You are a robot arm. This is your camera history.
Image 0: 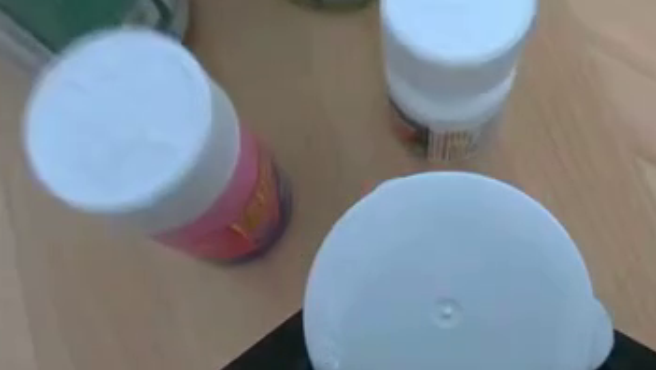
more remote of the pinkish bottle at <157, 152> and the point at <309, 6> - the point at <309, 6>
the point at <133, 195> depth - 12 cm
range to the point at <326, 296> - 8 cm
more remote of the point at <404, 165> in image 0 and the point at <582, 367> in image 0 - the point at <404, 165> in image 0
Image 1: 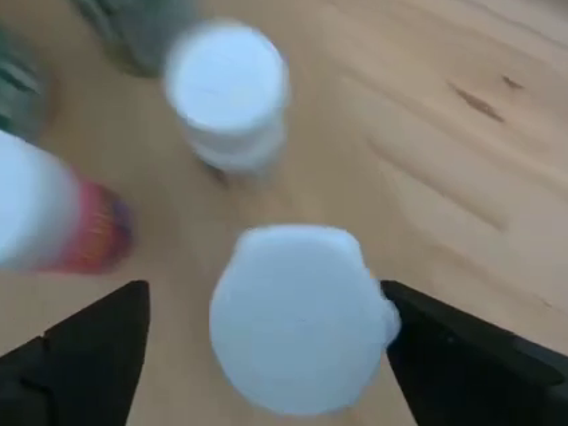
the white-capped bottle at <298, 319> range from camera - 8 cm
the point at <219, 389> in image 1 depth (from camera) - 17 cm
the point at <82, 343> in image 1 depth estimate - 7 cm
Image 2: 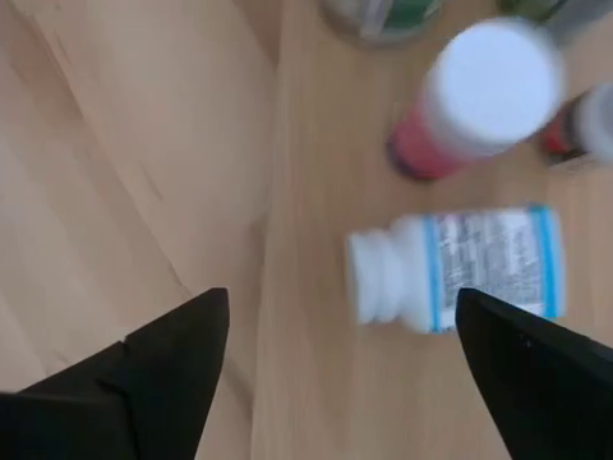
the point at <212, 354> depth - 9 cm
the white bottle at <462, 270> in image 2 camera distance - 16 cm
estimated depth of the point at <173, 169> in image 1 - 19 cm
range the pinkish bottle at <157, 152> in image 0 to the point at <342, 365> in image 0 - 6 cm
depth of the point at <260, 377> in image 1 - 8 cm
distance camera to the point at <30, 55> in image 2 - 24 cm
